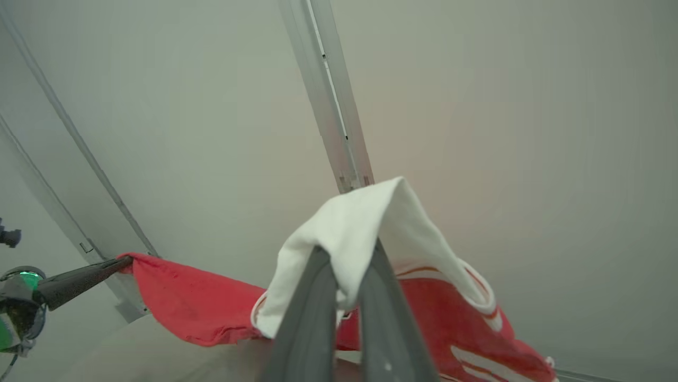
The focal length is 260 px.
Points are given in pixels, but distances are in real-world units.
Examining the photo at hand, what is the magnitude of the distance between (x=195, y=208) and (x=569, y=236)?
0.873 m

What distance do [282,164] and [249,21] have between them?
0.263 metres

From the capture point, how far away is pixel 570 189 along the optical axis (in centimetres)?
33.6

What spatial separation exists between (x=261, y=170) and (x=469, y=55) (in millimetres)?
445

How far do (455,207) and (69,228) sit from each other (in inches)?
42.80

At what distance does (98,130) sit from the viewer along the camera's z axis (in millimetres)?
858

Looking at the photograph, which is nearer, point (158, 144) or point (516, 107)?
point (516, 107)

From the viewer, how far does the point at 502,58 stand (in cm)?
30.9

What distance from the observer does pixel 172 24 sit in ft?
1.685

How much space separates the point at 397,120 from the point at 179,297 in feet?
1.200

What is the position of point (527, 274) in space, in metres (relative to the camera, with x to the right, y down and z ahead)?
(0.304, 0.136, 0.414)

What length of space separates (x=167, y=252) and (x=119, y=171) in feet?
1.184

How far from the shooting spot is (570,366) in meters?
0.452

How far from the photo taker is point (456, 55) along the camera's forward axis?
329 millimetres

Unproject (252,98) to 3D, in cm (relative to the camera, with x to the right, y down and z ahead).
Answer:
(-17.0, -17.8, 50.9)

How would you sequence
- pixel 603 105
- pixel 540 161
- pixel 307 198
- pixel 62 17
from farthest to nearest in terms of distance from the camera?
pixel 62 17 > pixel 307 198 > pixel 540 161 > pixel 603 105

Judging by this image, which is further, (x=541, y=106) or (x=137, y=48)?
(x=137, y=48)

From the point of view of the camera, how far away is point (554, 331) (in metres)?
0.437

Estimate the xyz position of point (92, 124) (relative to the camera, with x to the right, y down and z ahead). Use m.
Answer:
(-0.840, -0.224, 0.856)

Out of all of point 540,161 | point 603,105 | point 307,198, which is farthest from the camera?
point 307,198

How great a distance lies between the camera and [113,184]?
98.9 centimetres

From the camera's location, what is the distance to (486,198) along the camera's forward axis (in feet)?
1.284

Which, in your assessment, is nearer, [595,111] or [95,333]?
[595,111]
